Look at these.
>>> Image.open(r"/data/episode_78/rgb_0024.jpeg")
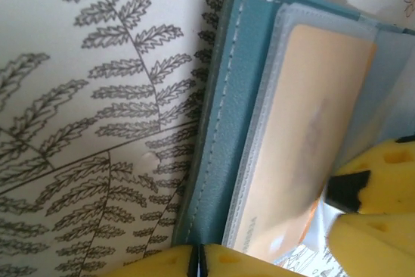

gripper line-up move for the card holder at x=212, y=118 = right 3 mm, up 47 mm
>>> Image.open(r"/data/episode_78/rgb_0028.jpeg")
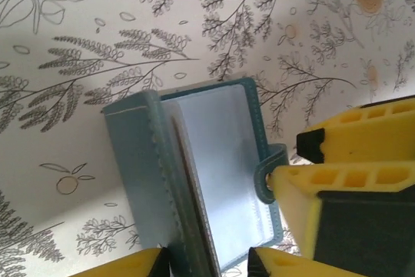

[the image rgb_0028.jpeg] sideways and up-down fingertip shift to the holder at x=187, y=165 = left 7 mm, up 32 mm
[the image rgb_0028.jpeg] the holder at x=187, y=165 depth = 82 mm
